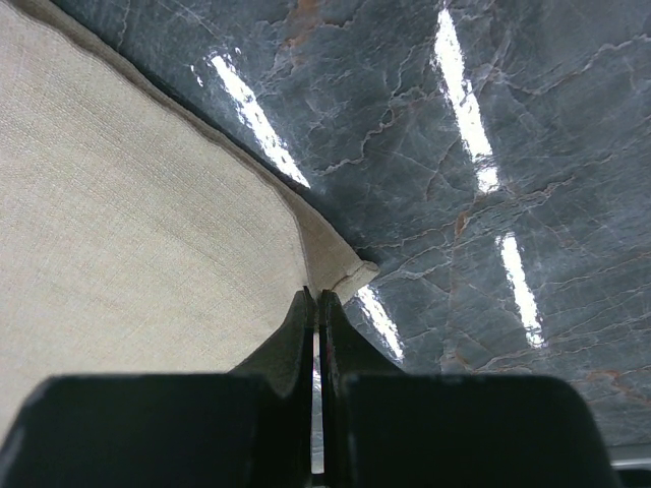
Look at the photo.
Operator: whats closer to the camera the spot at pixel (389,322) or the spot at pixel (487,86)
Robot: spot at pixel (487,86)
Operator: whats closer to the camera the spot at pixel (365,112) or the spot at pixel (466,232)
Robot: spot at pixel (365,112)
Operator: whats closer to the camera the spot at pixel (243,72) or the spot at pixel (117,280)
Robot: spot at pixel (243,72)
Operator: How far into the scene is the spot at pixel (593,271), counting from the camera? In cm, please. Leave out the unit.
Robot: 15.5
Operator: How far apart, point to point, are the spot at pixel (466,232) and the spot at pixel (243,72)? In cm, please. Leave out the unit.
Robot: 9.6
